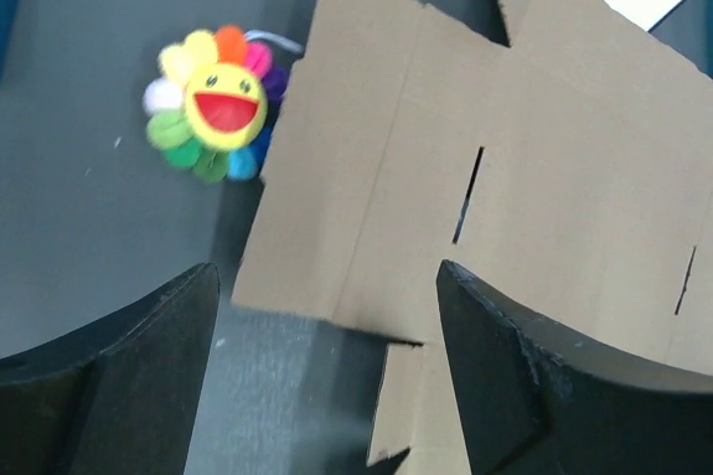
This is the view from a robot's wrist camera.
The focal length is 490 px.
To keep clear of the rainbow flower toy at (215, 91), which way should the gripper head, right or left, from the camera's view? Right.
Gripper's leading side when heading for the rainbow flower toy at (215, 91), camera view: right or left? Left.
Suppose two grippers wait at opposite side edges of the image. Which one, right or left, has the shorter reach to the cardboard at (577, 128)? Right.
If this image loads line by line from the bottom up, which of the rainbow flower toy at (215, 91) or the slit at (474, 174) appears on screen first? The slit.
